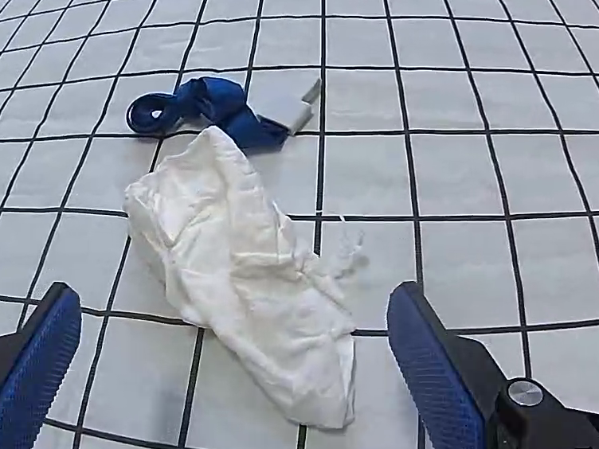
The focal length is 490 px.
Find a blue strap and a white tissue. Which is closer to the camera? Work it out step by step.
Blue strap: at (220, 101), depth ≈ 20.8 cm
White tissue: at (237, 270), depth ≈ 16.1 cm
Depths: 16.1 < 20.8
Answer: white tissue
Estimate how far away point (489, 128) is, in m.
0.204
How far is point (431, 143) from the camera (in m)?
0.205
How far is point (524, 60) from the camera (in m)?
0.229
